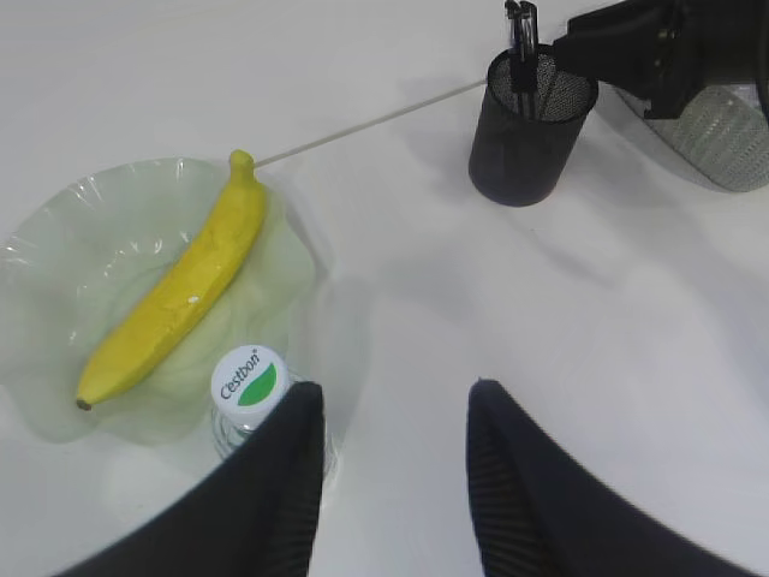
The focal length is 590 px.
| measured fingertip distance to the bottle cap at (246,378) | 140 millimetres. |
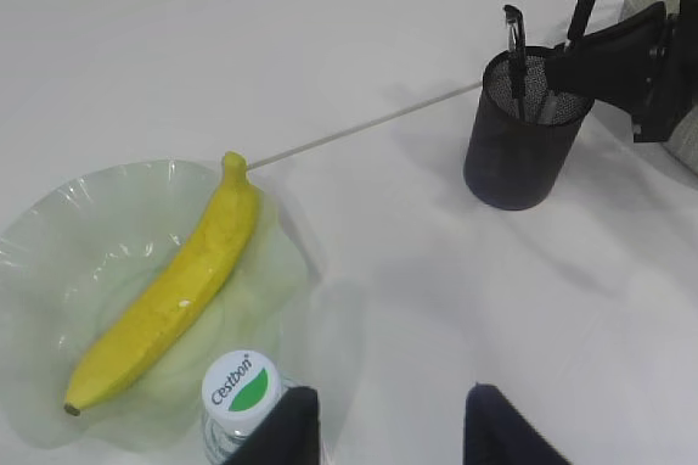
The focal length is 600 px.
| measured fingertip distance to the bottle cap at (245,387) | 139 millimetres. |
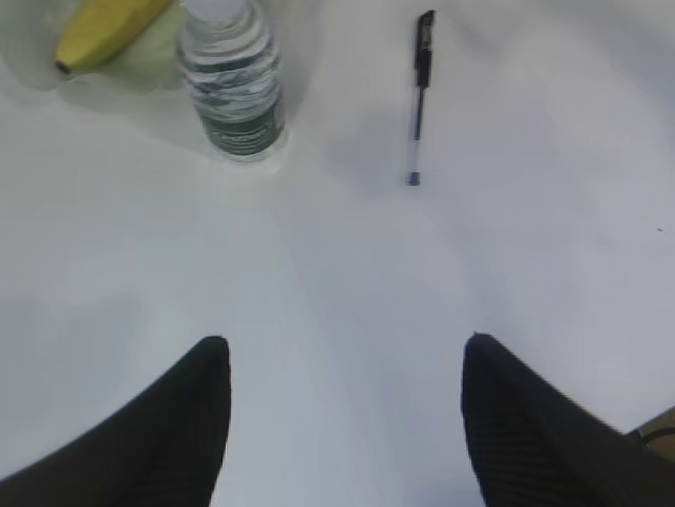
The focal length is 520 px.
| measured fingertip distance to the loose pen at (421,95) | 333 millimetres. |
